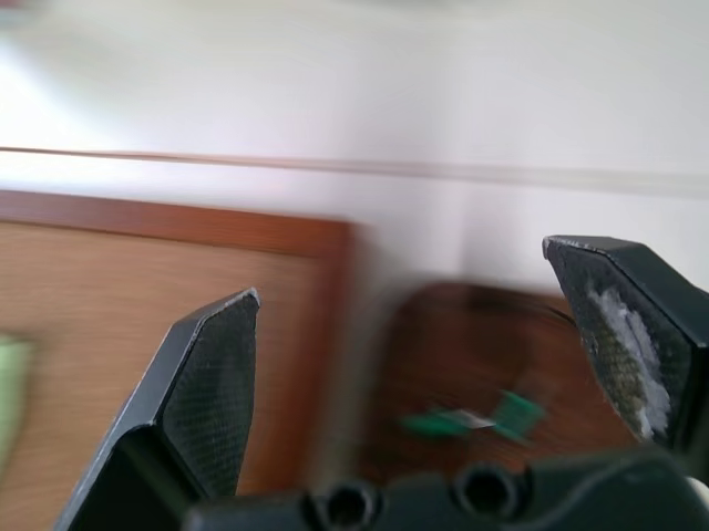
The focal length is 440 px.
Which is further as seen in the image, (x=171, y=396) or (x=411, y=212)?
(x=411, y=212)

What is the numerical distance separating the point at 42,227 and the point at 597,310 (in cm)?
21.2

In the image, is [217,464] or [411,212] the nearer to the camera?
[217,464]

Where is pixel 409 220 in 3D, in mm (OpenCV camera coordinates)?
(24, -18, 176)

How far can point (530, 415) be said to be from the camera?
0.140 meters

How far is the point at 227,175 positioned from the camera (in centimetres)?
19.3

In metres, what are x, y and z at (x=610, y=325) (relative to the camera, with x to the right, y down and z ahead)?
(0.046, 0.011, 0.076)

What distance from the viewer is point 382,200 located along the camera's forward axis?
0.181 m

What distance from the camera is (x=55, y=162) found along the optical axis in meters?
0.210

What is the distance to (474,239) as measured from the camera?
6.68 inches

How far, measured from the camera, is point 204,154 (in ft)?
0.657

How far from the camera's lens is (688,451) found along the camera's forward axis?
6.2 centimetres

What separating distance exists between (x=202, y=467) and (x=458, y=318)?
0.352ft

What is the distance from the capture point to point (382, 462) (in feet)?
0.449

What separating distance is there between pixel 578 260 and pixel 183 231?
0.472 feet

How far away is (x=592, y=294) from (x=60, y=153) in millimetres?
238

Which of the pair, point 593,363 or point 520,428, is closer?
point 593,363

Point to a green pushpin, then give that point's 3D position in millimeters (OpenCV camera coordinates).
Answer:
(472, 420), at (40, 50, 141)
